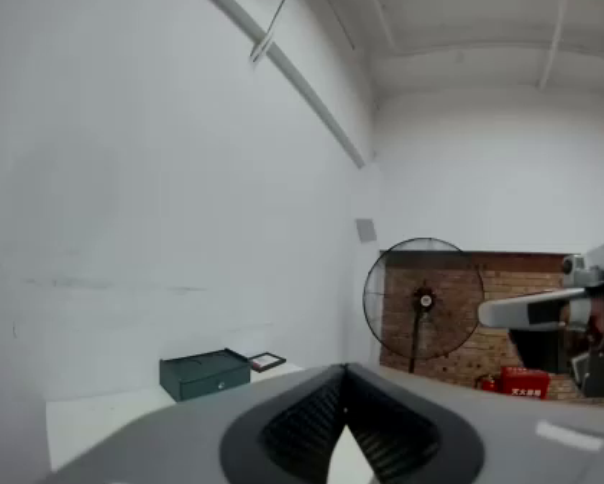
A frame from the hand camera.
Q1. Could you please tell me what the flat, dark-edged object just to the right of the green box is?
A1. A small dark rectangular frame

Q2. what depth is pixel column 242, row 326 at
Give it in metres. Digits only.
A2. 0.785

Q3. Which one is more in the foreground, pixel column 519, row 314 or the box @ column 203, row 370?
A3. pixel column 519, row 314

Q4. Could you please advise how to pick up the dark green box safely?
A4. Grip its sides and keep it level

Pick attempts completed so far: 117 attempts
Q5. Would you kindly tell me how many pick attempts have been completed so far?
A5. 117 attempts

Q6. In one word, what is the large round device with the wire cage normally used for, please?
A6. Cooling

